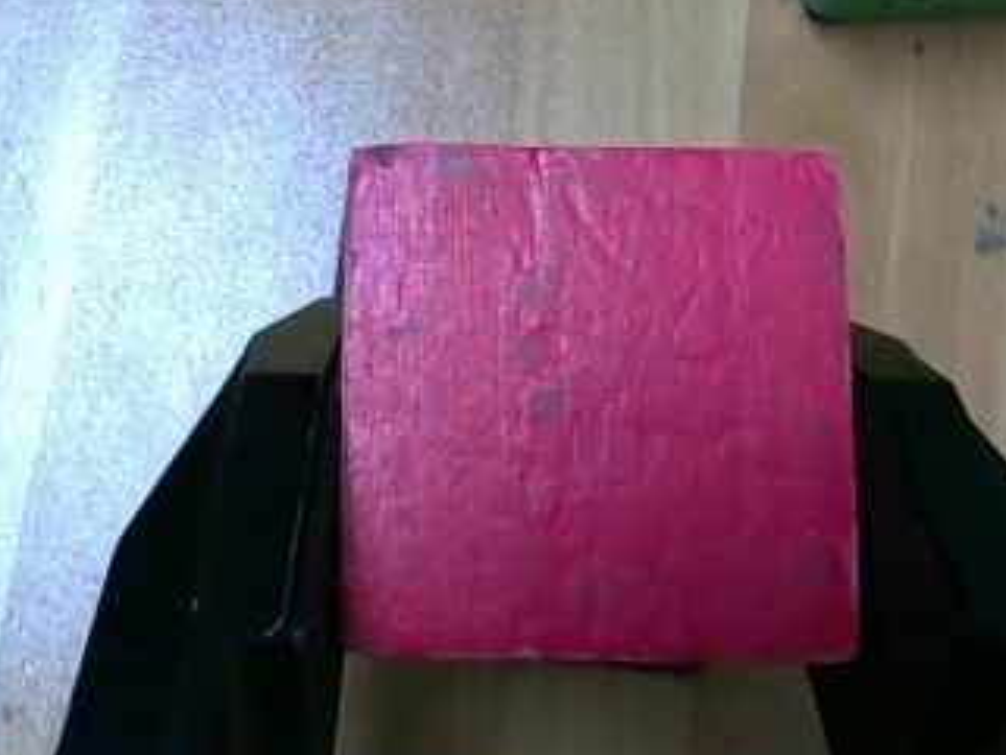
Find the true width of the red block. (Unit: mm) Roughly is fine.
42

Distance of the red block from the lens? (Unit: mm) Roughly is fine.
101

